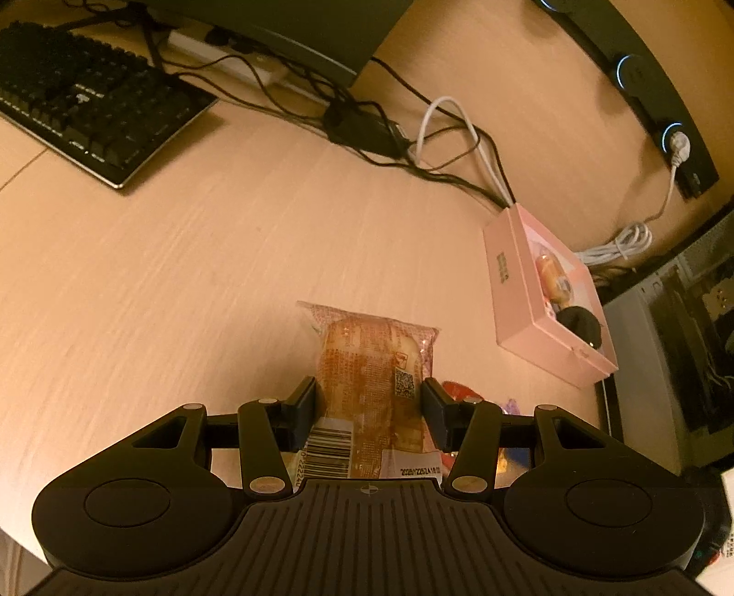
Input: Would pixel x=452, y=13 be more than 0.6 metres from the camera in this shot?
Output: nope
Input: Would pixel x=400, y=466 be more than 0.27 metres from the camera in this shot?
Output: nope
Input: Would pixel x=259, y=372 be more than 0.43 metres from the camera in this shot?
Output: nope
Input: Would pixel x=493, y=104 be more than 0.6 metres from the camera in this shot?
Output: nope
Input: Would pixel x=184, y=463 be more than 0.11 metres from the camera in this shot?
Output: nope
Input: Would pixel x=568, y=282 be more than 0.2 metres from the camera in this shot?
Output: yep
